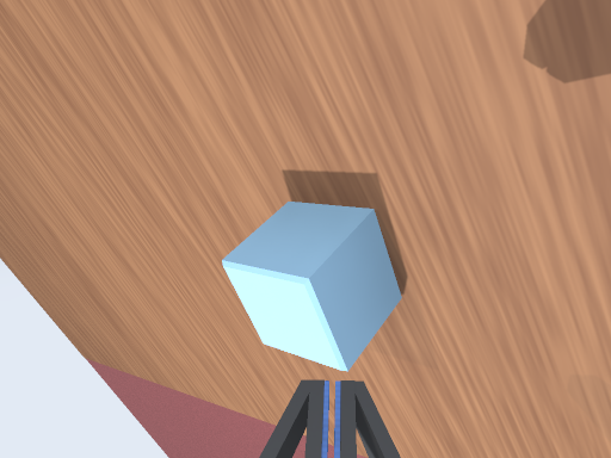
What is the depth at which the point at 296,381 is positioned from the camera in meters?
0.298

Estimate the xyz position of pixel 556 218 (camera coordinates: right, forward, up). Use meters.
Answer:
(0.066, 0.133, 0.003)

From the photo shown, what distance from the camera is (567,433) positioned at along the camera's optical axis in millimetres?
181

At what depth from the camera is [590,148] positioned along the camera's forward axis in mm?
117

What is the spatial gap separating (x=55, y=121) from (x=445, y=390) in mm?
241

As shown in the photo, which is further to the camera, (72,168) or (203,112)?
(72,168)

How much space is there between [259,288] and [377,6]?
9.2 cm

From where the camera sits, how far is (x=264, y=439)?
2684mm

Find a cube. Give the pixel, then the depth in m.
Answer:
[316, 280], 0.153 m

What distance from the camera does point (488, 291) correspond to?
0.537ft

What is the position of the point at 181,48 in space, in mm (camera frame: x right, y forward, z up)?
(-44, 186, 64)

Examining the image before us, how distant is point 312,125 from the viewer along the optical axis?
0.553 feet

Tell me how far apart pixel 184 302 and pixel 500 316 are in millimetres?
216

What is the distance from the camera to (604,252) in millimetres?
130

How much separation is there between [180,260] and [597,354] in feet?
0.705

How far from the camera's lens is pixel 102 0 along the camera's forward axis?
19.8cm
